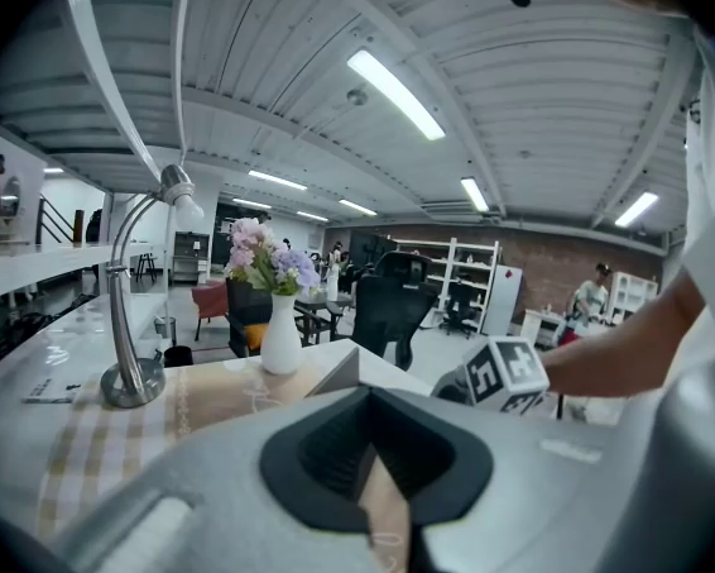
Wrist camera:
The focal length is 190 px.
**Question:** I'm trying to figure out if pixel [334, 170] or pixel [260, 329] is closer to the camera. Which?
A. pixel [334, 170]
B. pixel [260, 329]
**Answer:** B

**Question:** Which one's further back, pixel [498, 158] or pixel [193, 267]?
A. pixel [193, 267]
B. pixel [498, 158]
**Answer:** A

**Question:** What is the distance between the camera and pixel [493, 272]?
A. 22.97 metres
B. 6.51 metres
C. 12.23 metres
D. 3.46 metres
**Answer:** D

